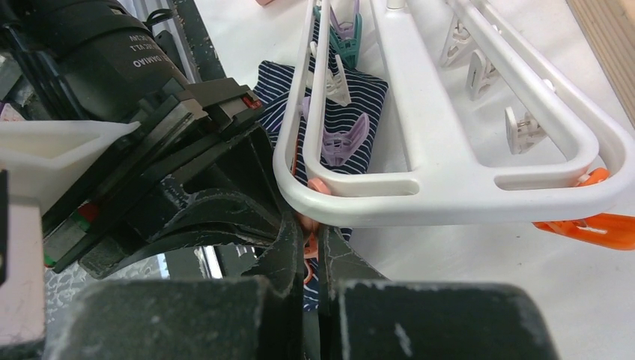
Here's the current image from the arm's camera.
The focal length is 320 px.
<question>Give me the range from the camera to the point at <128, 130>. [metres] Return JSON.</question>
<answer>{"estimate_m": 0.095}</answer>
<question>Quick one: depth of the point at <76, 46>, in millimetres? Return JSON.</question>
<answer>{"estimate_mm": 112}</answer>
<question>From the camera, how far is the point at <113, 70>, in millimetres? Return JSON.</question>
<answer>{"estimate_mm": 115}</answer>
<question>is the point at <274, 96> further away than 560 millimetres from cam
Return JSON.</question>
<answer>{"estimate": false}</answer>
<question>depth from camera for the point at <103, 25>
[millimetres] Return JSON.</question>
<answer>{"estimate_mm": 118}</answer>
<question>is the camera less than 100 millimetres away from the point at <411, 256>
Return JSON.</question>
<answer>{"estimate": false}</answer>
